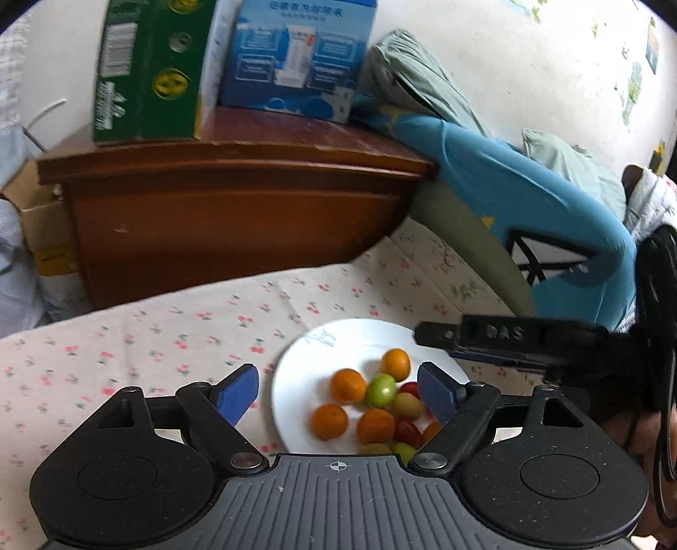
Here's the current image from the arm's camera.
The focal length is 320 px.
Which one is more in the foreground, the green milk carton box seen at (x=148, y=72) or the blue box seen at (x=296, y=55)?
the green milk carton box

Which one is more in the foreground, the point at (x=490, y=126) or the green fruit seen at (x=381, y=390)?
the green fruit seen at (x=381, y=390)

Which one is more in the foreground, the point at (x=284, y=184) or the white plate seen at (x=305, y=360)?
the white plate seen at (x=305, y=360)

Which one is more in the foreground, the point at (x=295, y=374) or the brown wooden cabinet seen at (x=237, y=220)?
the point at (x=295, y=374)

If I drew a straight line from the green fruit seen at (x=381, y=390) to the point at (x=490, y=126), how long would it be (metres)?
around 0.955 m

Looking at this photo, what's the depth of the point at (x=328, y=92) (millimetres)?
around 464 mm

